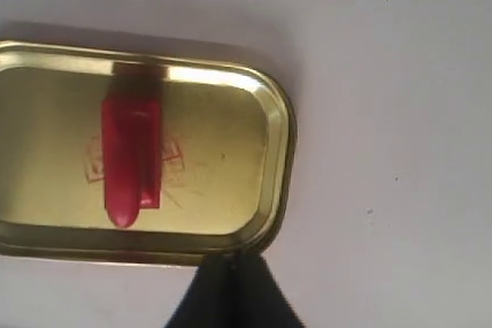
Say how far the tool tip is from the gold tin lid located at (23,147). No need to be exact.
0.14 metres

